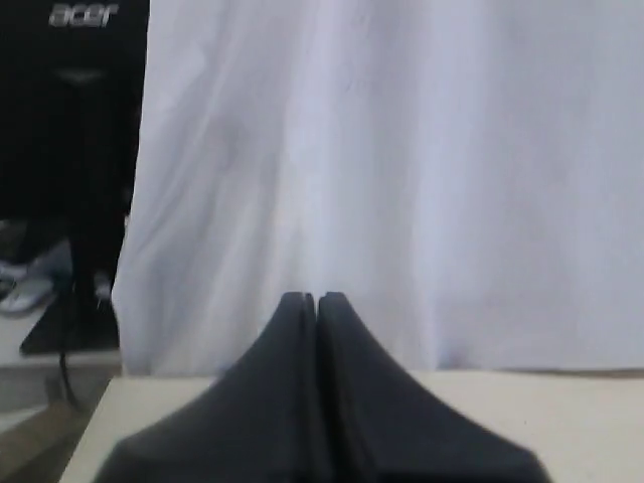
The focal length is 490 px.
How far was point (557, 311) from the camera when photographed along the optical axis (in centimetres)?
69.0

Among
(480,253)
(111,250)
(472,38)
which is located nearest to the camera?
(472,38)

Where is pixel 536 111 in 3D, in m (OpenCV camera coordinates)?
(0.262, -0.130, 0.603)

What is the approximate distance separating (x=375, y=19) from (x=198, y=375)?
529 mm

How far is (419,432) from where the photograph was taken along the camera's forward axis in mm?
61

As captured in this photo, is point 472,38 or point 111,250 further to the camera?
point 111,250

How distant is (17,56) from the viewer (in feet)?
2.258

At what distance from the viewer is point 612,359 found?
2.343ft

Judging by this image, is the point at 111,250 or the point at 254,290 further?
the point at 111,250

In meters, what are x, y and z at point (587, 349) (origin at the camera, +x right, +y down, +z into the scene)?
(0.379, 0.185, 0.710)

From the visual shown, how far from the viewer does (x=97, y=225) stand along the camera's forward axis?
2.440 ft

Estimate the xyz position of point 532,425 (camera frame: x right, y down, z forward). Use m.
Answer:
(0.267, 0.259, 0.629)

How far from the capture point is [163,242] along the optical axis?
0.645 metres

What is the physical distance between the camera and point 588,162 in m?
0.621

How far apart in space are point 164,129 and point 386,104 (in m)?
0.268

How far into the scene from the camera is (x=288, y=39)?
55.9cm

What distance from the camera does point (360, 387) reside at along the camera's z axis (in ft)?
0.243

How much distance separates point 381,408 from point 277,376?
0.058 ft

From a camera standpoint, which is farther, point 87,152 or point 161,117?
point 87,152

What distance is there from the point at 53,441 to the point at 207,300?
25.0 centimetres

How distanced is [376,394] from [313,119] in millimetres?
540

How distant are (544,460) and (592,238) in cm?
28.0

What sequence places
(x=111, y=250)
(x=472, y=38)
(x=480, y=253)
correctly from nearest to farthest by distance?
(x=472, y=38)
(x=480, y=253)
(x=111, y=250)
